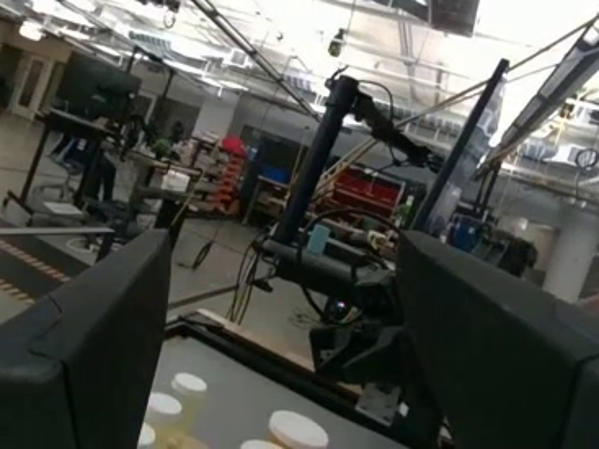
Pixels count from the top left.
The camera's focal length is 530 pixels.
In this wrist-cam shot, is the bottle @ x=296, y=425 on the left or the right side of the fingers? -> right
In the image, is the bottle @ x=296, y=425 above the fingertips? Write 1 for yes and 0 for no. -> 0
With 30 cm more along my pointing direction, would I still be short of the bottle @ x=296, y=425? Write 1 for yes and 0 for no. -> 0
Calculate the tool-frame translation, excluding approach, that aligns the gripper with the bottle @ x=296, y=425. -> right by 3.1 cm and down by 25.4 cm
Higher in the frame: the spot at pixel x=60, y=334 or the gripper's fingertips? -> the gripper's fingertips
